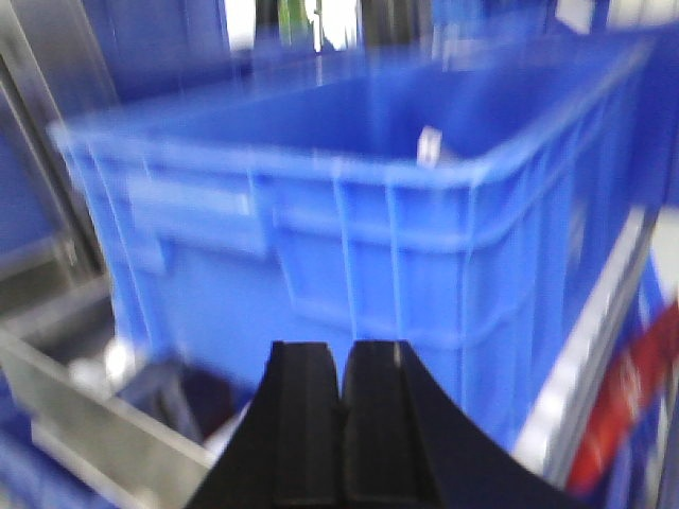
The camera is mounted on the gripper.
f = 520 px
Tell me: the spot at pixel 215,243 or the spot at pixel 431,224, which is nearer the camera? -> the spot at pixel 431,224
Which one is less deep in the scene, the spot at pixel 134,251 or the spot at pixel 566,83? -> the spot at pixel 134,251
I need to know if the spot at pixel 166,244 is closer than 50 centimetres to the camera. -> yes
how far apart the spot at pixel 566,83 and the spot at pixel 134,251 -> 45.5 centimetres
